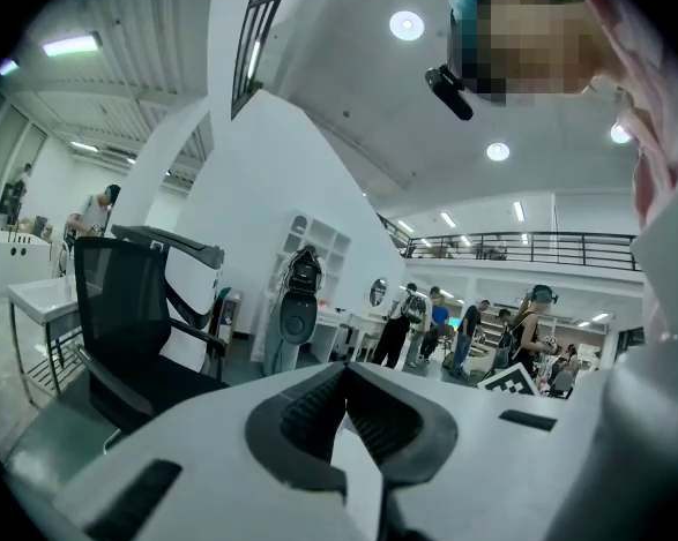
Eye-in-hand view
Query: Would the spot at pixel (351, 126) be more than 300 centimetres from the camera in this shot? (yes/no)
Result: Yes
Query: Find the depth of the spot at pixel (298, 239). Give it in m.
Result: Around 2.22 metres
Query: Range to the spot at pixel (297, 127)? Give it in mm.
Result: Around 2236 millimetres
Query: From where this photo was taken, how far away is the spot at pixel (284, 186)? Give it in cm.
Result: Around 223 centimetres
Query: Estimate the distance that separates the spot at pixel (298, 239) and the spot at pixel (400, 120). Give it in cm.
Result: Around 475 centimetres
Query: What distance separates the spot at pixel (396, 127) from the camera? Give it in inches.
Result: Around 164 inches
